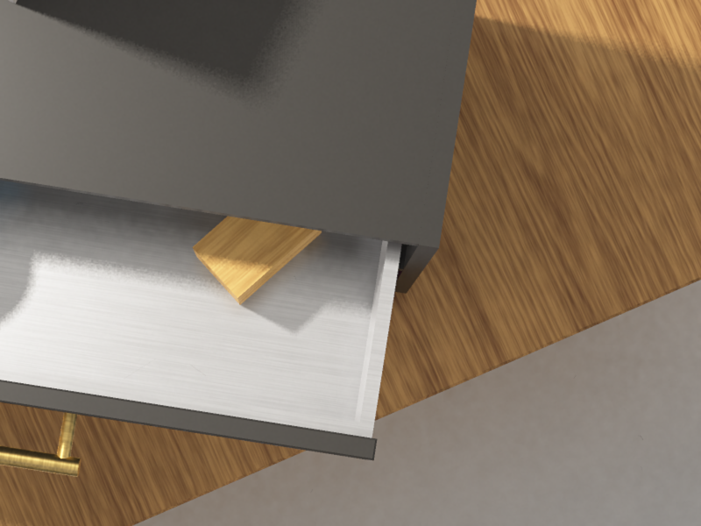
(1) distance from camera to the block at <250, 252>?
Solution: around 118.9 cm
(2) distance from camera to the surface at <646, 368>?
Solution: around 204.2 cm
(3) distance from camera to the surface at <246, 87>?
Solution: around 110.5 cm
(4) distance from camera to the surface at <383, 60>?
Solution: around 110.8 cm
(5) distance from camera to the surface at <393, 244>?
Solution: around 113.9 cm
(6) distance from camera to the surface at <102, 291>?
Solution: around 124.2 cm
